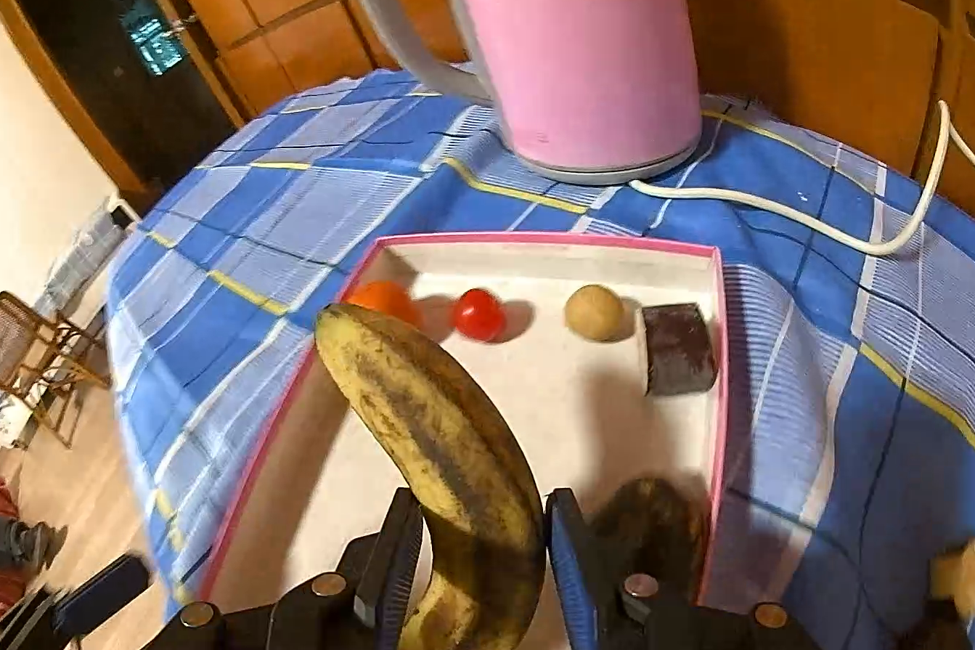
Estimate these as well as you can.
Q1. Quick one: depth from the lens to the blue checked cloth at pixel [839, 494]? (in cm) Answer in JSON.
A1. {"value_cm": 12.4}

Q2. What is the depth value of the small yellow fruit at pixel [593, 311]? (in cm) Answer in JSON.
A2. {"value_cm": 18.9}

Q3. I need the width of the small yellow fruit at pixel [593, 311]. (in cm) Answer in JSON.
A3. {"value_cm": 2.7}

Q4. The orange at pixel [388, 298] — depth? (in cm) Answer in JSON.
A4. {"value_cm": 21.1}

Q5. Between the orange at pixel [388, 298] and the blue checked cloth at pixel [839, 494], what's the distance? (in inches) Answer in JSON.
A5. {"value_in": 8.5}

